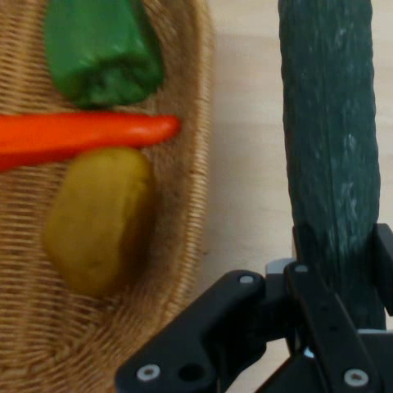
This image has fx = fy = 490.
The potato at (98, 217) is approximately 0.059 metres in width.
In real life, the potato at (98, 217) is about 0.090 metres long.
distance from the potato at (98, 217) to the pepper at (98, 48) is roughly 0.102 metres
The range from the camera to the potato at (98, 217) is 0.283 metres.
